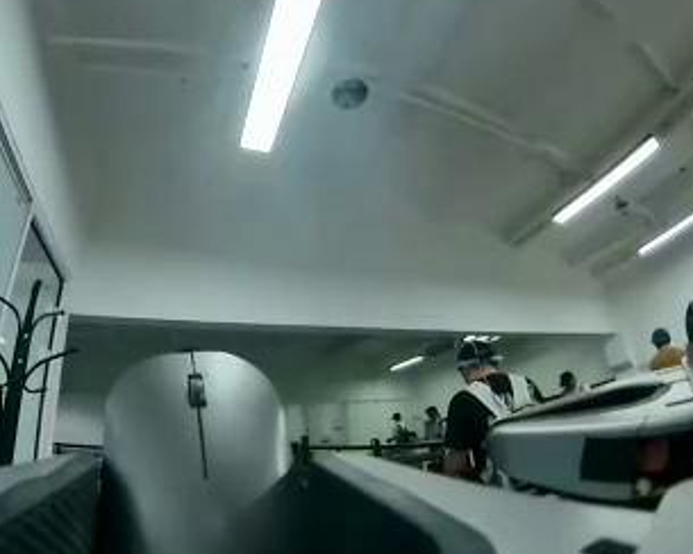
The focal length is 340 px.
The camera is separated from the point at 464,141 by 3.47 m.
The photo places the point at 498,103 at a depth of 3.13 m.
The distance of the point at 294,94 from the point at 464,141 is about 1.78 m.
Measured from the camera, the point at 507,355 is 6.79 m away.
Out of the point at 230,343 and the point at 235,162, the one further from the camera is the point at 230,343.
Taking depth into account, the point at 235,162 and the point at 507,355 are 6.12 m apart.
